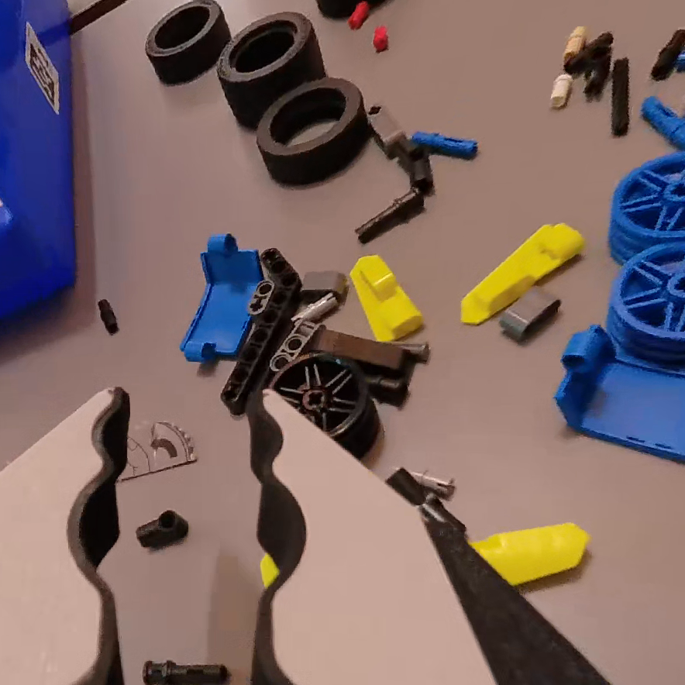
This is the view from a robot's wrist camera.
Is the surface at 94,303 out past 41 centimetres from the camera? Answer yes or no. -> No.
How far back from the lens is the surface at 370,481 in centimetres? Answer in a sentence. -> It's 10.6 centimetres away.
Give an estimate of the distance between the surface at 21,171 and the surface at 94,303. I need it in centimetres. Tell me briefly. -> Just about 5.8 centimetres.
Please report the distance between the lens and the surface at 21,171. I need it in centimetres. Tell me briefly. -> Estimated at 24.6 centimetres.
Could you figure out which of the surface at 60,390 and the surface at 669,638 is farther away? Tell me briefly. -> Probably the surface at 60,390.
For this image, determine the depth of the surface at 281,566. I need it in centimetres. Tell me briefly. -> Estimated at 10.4 centimetres.
